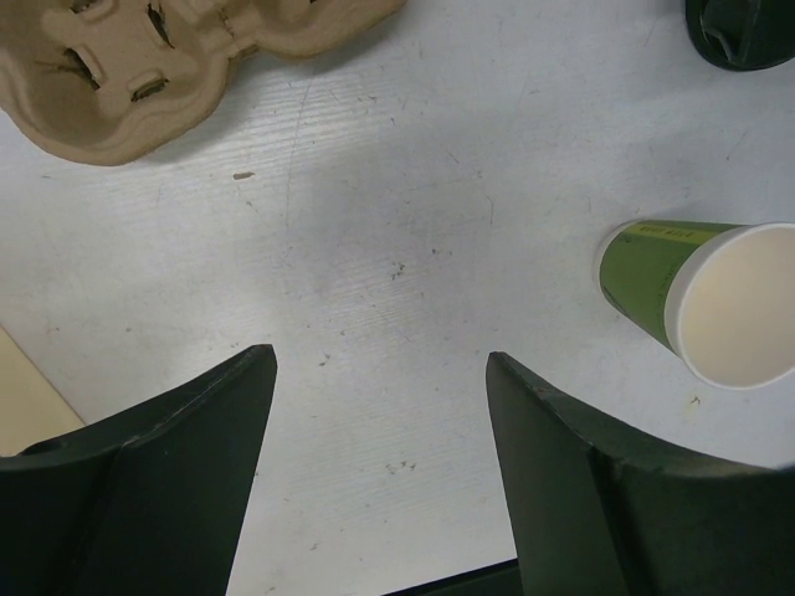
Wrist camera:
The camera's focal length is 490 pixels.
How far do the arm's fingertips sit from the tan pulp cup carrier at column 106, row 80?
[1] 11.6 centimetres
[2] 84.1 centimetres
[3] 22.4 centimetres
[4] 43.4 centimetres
[3] 22.4 centimetres
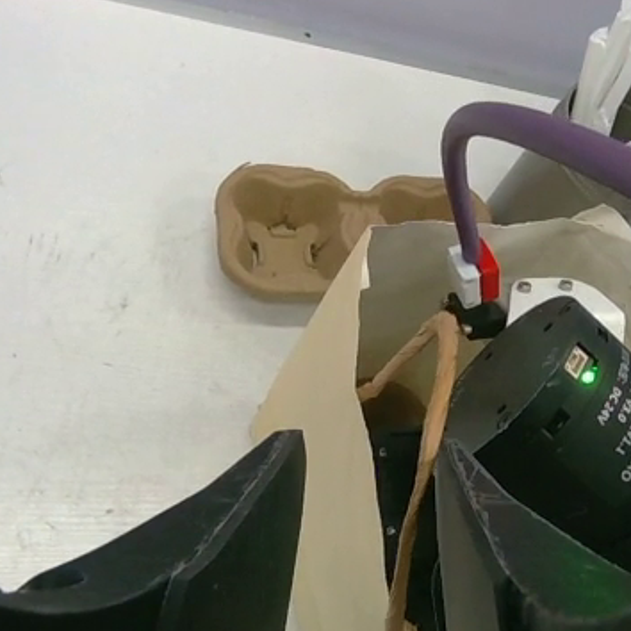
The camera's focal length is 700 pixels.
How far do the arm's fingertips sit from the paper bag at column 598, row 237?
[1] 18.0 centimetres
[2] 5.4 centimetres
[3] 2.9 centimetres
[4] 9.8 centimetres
[1] 18.0 centimetres
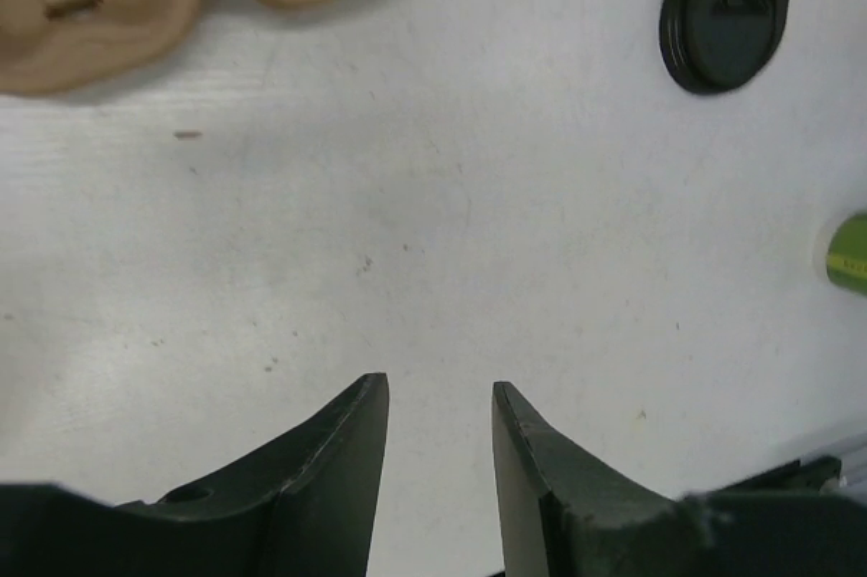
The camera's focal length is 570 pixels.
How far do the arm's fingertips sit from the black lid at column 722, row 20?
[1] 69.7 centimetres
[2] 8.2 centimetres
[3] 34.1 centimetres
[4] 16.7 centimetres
[3] 34.1 centimetres
